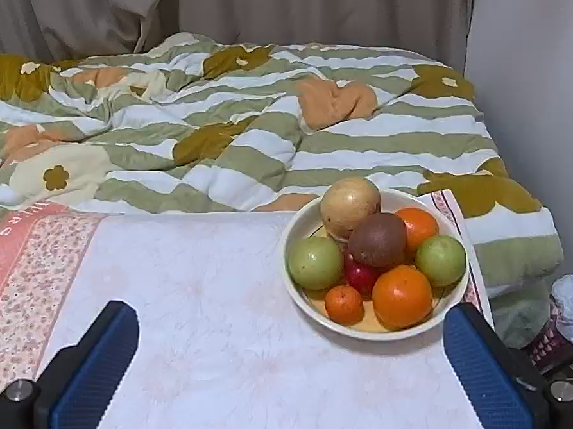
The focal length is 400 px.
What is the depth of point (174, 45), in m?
1.307
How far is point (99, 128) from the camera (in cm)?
99.8
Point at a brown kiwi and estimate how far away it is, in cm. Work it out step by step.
Position in the image: (376, 238)
Edge pixels: (350, 237), (405, 243)
Size in the image = sqrt((405 - 350)**2 + (243 - 237)**2) = 55 px
Physical size ~ 5.3 cm
Distance from the camera = focal length * physical size / size in the image = 400 * 5.3 / 55 = 38.5 cm
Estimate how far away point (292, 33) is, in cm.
143.9
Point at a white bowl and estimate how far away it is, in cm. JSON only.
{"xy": [305, 221], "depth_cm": 44.7}
